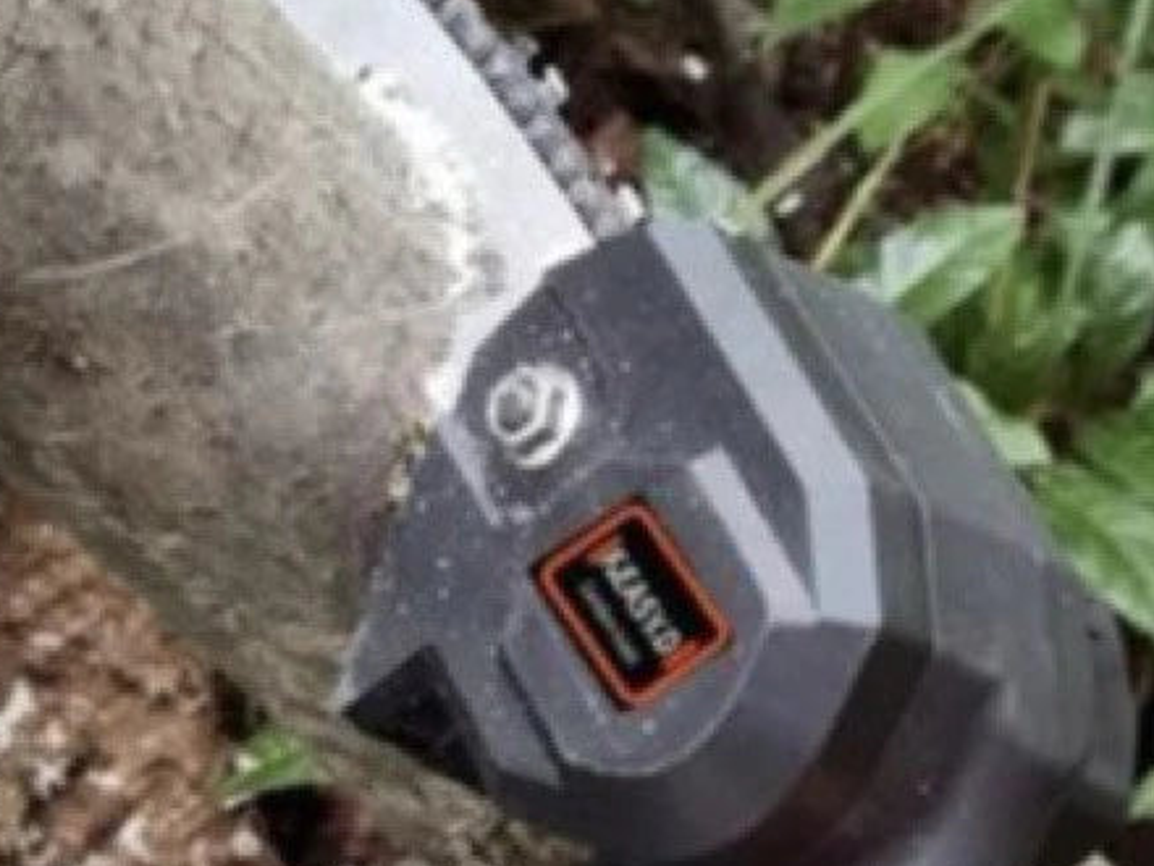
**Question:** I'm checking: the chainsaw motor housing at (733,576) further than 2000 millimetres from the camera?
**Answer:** no

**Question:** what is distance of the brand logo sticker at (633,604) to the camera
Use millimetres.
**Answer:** Roughly 803 millimetres.

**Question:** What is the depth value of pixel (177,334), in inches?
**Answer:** Somewhere near 32.9 inches.

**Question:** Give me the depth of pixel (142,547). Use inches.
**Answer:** It's about 34.7 inches away.

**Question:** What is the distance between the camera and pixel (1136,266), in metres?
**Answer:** The camera is 1.180 metres from pixel (1136,266).

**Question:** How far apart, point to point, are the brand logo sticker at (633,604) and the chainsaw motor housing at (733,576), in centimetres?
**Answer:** Just about 2.1 centimetres.

